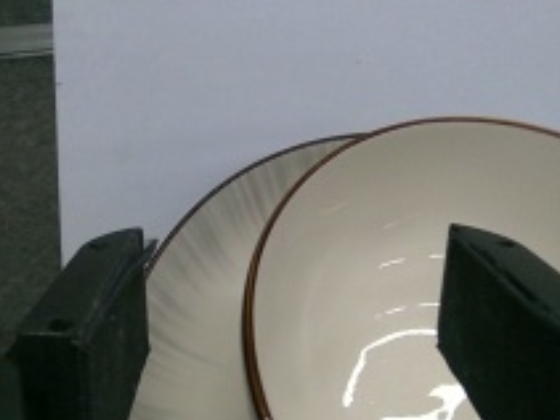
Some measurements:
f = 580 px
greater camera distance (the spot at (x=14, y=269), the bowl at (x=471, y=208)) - the spot at (x=14, y=269)
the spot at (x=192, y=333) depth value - 17.1 cm
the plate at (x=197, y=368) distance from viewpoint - 17.0 cm
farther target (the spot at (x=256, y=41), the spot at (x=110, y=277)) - the spot at (x=256, y=41)
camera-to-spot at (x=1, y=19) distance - 117.8 cm
